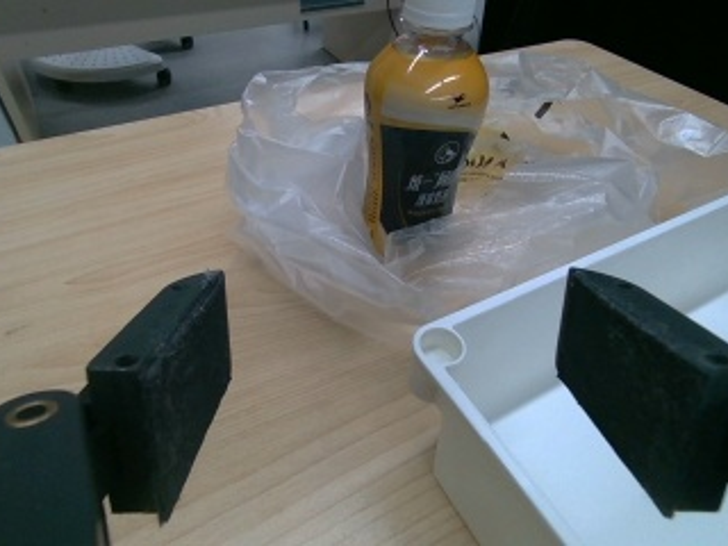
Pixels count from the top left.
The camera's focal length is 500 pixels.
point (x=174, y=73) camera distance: 182.9cm
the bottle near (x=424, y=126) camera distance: 22.3cm
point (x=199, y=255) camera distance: 31.5cm
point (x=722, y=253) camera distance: 28.9cm
